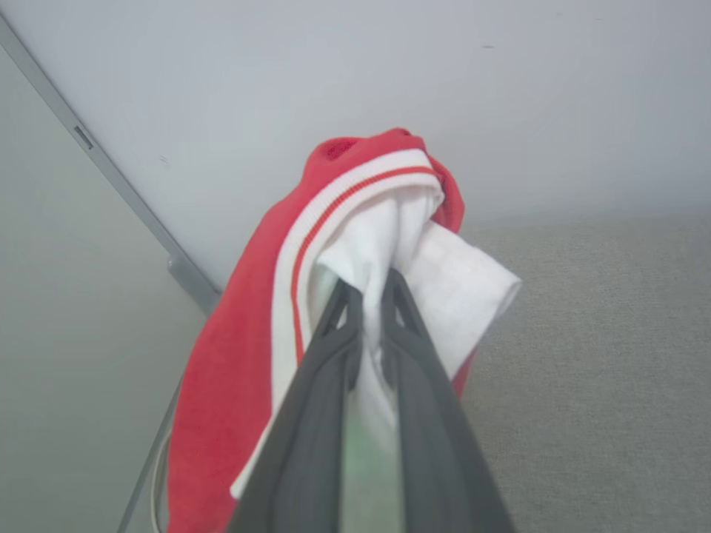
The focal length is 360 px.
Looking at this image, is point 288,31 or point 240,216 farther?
point 240,216

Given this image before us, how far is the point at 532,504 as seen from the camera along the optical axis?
9.08 inches

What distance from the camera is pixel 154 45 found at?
47.9cm

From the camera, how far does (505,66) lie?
1.354ft

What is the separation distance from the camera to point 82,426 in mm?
564

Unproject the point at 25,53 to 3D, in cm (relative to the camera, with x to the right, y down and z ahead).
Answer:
(-46.5, -29.9, 50.1)

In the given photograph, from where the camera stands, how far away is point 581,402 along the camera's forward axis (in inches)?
10.31

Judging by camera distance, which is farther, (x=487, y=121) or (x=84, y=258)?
(x=84, y=258)

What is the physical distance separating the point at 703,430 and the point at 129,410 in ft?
2.53

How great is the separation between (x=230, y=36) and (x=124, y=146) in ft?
0.97

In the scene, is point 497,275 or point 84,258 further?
point 84,258

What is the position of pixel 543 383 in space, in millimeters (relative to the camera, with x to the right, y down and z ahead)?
(150, 94, 279)

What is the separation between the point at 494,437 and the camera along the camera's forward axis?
26.4cm

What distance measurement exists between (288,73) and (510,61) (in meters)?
0.28

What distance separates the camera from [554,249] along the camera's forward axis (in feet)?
1.24

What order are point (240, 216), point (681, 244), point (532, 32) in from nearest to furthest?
point (681, 244) → point (532, 32) → point (240, 216)

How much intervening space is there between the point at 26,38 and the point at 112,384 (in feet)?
1.75

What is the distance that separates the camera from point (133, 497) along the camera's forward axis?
2.102 ft

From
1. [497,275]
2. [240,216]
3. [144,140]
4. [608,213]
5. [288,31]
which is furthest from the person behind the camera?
[240,216]

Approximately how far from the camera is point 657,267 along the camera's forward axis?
0.33 m

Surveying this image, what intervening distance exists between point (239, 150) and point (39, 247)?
1.007 feet

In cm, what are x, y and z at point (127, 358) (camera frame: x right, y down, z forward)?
(-39.4, 16.0, 65.0)

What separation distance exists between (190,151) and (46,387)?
15.69 inches
